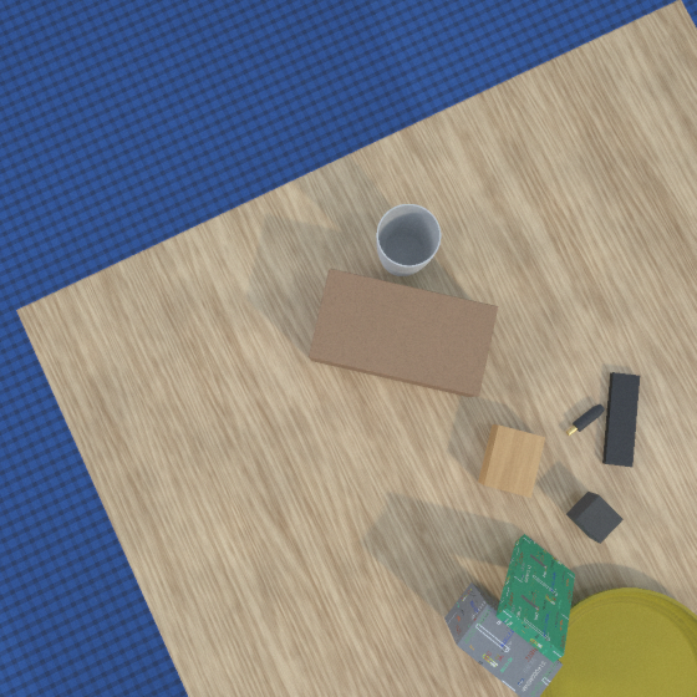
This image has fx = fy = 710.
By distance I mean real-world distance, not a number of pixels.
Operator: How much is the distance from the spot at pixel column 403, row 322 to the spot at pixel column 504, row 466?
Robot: 6.6 inches
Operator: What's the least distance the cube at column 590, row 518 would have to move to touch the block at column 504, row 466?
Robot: 1.8 inches
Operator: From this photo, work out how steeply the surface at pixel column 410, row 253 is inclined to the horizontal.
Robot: 0 degrees
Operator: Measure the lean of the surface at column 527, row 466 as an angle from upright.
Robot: 90 degrees
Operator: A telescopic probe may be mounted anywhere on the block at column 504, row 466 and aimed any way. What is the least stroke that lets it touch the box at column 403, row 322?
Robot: 1.4 inches
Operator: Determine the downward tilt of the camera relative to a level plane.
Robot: 85 degrees
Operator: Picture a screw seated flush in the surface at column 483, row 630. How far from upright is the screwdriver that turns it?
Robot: 0 degrees
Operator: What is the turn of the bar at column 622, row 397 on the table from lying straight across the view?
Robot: 83 degrees
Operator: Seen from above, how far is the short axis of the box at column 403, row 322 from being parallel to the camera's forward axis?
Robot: 13 degrees
